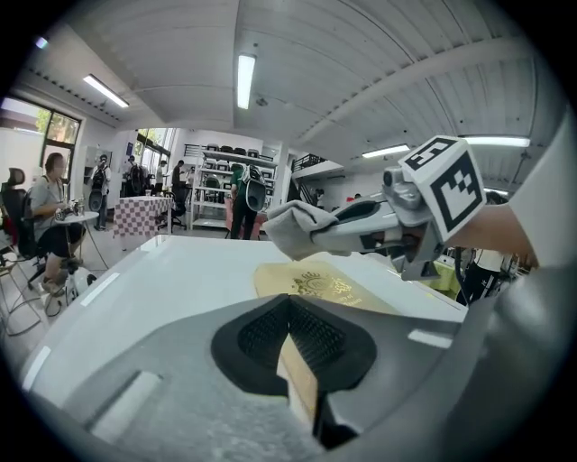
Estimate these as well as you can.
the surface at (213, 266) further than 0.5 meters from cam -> No
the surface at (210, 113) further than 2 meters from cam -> Yes
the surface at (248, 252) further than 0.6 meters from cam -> No
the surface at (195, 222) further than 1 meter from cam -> Yes
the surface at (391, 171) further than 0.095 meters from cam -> Yes
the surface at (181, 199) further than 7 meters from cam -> No
